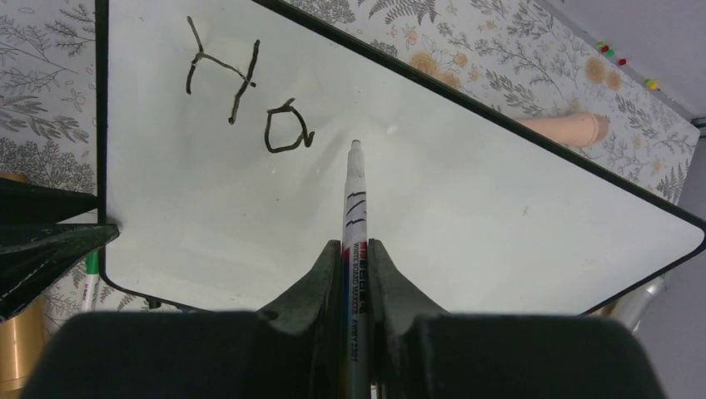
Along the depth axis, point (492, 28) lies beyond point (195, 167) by 0.252 m.
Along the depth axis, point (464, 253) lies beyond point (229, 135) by 0.068 m.
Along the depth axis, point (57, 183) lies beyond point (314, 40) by 0.158 m.
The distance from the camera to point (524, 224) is 0.258 m.
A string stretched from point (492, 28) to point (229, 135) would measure 0.422 m.
